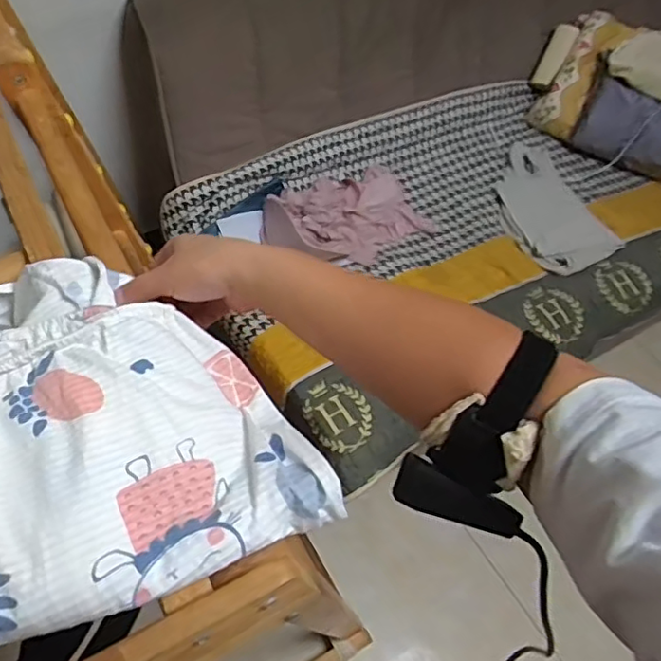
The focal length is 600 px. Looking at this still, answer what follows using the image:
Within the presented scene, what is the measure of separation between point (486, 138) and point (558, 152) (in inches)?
8.53

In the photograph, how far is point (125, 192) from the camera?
1.56 metres

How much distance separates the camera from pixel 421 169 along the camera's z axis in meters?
1.80

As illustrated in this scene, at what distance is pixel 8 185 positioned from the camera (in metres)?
0.46

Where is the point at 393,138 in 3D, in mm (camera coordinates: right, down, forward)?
(172, -547, 1708)

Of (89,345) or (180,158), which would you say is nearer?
(89,345)

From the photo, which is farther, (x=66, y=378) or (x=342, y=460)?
(x=342, y=460)

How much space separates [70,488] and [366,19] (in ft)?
4.66

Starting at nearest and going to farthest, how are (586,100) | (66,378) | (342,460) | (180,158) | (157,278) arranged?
(66,378)
(157,278)
(342,460)
(180,158)
(586,100)

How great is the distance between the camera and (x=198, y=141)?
1330 millimetres

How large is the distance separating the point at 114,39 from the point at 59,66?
5.51 inches

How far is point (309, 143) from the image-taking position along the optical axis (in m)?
1.52

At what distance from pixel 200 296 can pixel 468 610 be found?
130.5 centimetres

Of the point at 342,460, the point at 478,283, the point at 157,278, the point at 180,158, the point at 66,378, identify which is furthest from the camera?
the point at 478,283

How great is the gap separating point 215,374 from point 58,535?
15.3 centimetres

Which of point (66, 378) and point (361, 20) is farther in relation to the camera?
point (361, 20)

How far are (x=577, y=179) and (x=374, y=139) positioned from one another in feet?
2.07

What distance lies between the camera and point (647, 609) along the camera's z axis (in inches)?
11.28

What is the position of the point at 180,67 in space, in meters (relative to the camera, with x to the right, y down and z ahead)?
(-0.322, -0.568, 1.220)

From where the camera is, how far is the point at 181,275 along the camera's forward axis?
0.41 meters

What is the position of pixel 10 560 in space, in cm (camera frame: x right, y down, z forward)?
(-15.8, 11.4, 28.6)

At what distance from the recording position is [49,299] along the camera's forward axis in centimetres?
40.0

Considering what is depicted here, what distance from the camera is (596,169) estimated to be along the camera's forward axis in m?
1.85
